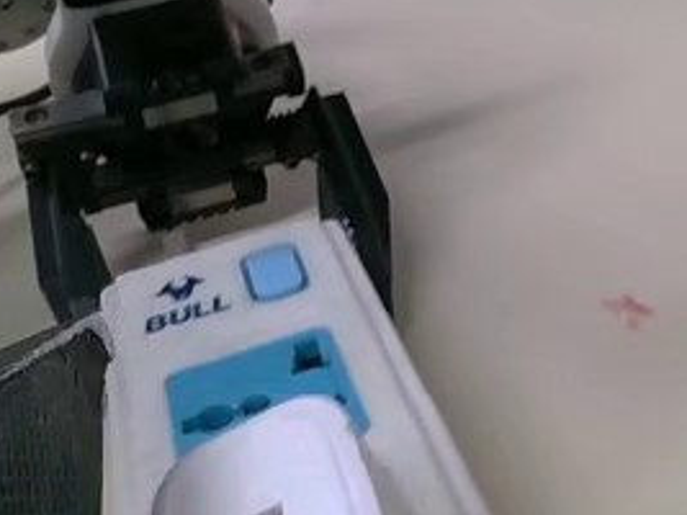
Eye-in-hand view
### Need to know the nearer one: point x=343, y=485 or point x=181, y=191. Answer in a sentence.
Point x=343, y=485 sits closer.

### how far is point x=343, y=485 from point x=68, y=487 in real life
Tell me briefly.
~48 mm

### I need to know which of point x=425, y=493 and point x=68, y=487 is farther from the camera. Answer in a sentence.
Point x=425, y=493 is deeper.

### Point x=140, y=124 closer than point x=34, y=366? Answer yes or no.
no

